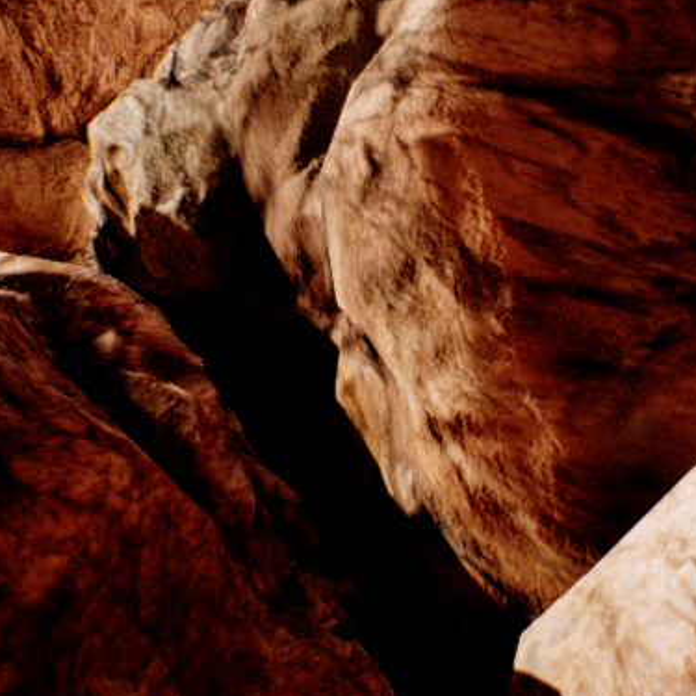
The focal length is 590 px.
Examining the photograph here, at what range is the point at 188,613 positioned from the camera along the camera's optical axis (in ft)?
11.9

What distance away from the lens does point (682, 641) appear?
290cm

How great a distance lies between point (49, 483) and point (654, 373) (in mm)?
4533

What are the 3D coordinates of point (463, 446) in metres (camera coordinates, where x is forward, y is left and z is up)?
(5.14, -1.00, -0.83)

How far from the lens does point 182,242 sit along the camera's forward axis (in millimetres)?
9563

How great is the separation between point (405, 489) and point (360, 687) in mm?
2083

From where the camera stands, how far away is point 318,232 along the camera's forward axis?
7.99m

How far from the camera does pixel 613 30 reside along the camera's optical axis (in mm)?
6312

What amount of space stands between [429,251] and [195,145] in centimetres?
609

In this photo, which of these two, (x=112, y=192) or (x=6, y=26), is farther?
(x=6, y=26)

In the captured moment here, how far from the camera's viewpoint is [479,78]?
5744mm

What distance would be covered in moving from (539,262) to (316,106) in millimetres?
4601

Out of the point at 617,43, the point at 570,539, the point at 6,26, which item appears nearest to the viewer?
the point at 570,539

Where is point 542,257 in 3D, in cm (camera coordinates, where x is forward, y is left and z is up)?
(495, -168, 79)

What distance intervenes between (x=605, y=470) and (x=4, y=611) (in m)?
4.20

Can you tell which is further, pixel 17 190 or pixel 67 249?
pixel 67 249

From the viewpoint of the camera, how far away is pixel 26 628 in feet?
8.47

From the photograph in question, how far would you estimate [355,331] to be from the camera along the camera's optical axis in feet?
22.9

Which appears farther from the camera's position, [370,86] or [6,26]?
[6,26]

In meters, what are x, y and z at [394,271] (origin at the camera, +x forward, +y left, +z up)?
(5.45, -0.44, 0.72)

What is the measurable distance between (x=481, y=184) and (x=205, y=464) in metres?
3.26

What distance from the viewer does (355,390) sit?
24.7ft

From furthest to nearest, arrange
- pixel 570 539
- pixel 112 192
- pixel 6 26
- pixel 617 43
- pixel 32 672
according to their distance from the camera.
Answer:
pixel 6 26 → pixel 112 192 → pixel 617 43 → pixel 570 539 → pixel 32 672
